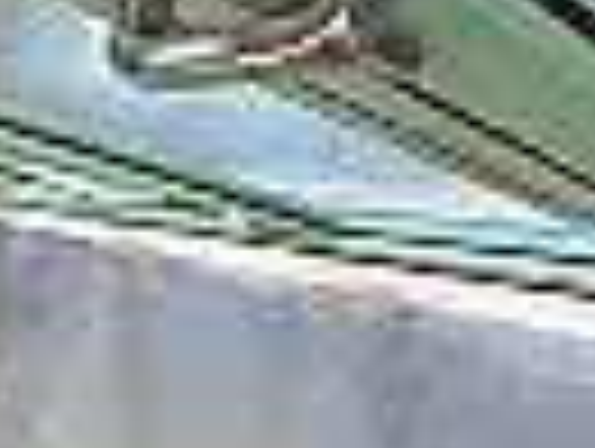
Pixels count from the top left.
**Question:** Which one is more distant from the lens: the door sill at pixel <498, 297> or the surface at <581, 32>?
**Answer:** The door sill at pixel <498, 297>

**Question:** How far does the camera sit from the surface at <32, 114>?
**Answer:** 3.6 feet

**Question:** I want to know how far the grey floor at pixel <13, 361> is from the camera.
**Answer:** 8.4 feet

